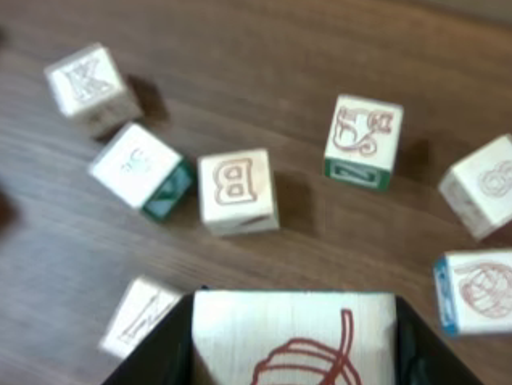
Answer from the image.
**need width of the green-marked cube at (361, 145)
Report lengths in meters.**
0.029 m.

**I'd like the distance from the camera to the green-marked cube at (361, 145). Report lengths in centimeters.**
22.7 cm.

